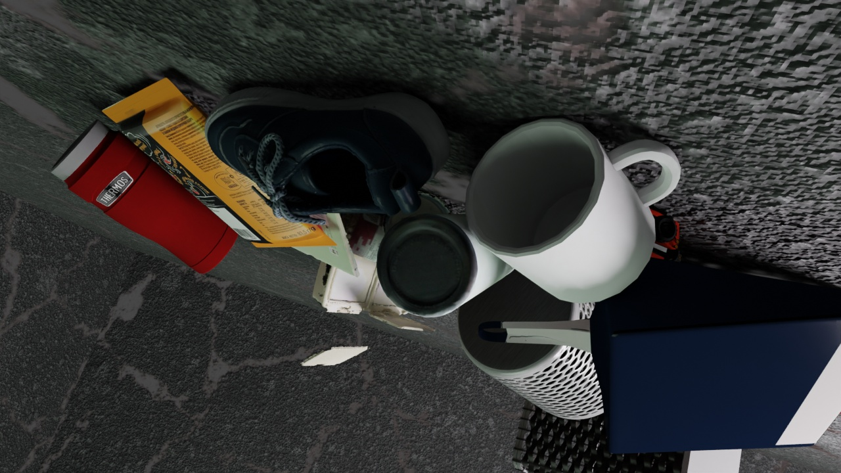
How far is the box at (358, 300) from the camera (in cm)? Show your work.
Opposite edges: (302, 364), (433, 329)
Actual size across the line of sight ≈ 17.5 cm
Size in the image = √((433 − 302)² + (364 − 329)²) = 136 px
Focal length ≈ 600 px
Distance = focal length × actual size / size in the image = 600 × 17.5 / 136 = 77.2 cm
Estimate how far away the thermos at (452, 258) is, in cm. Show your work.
Opposite edges: (386, 294), (473, 234)
Actual size across the line of sight ≈ 8.4 cm
Size in the image = √((473 − 386)² + (294 − 234)²) = 106 px
Distance = focal length × actual size / size in the image = 600 × 8.4 / 106 = 47.5 cm
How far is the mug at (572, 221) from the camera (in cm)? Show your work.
Opposite edges: (473, 171), (656, 239)
Actual size across the line of sight ≈ 12.3 cm
Size in the image = √((656 − 473)² + (239 − 171)²) = 195 px
Distance = focal length × actual size / size in the image = 600 × 12.3 / 195 = 37.8 cm
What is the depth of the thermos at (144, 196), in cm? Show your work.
Opposite edges: (71, 144), (219, 263)
Actual size across the line of sight ≈ 22.7 cm
Size in the image = √((219 − 71)² + (263 − 144)²) = 190 px
Distance = focal length × actual size / size in the image = 600 × 22.7 / 190 = 71.7 cm
